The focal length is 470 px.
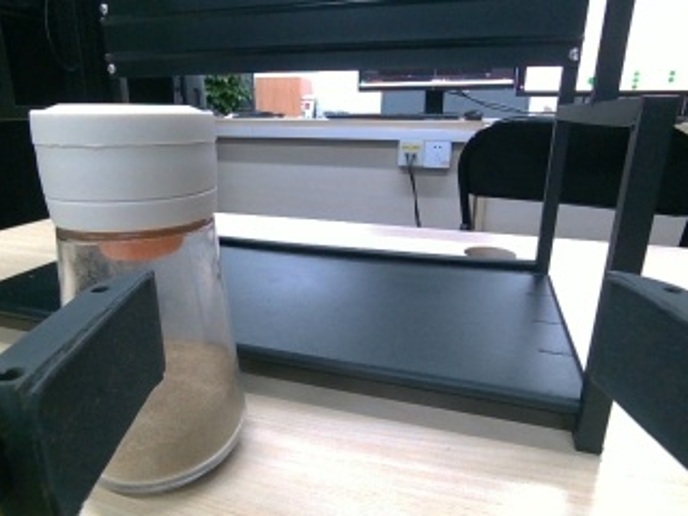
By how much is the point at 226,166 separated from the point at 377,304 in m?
1.561

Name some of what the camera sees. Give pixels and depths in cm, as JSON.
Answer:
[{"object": "powder jar", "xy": [194, 314], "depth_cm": 19.2}]

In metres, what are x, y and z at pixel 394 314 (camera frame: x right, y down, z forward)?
(0.038, 0.043, 0.359)

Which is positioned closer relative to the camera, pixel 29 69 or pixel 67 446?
pixel 67 446

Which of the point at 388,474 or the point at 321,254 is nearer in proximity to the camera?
the point at 388,474

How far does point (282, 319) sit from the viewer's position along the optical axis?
34.6 centimetres

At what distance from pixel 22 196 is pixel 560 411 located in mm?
1637

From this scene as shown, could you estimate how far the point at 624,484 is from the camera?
0.221 metres

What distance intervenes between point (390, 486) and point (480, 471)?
0.150ft

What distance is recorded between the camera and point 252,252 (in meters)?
0.501

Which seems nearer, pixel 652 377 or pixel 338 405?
pixel 652 377

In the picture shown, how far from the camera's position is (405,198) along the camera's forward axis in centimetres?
166.3

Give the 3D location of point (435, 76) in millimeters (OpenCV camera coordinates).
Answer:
(357, -713, 1843)

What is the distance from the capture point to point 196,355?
0.195 meters

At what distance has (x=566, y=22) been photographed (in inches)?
12.26

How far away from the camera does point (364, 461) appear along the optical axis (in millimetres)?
232

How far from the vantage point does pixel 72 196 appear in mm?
162

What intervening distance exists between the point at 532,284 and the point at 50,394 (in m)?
0.415
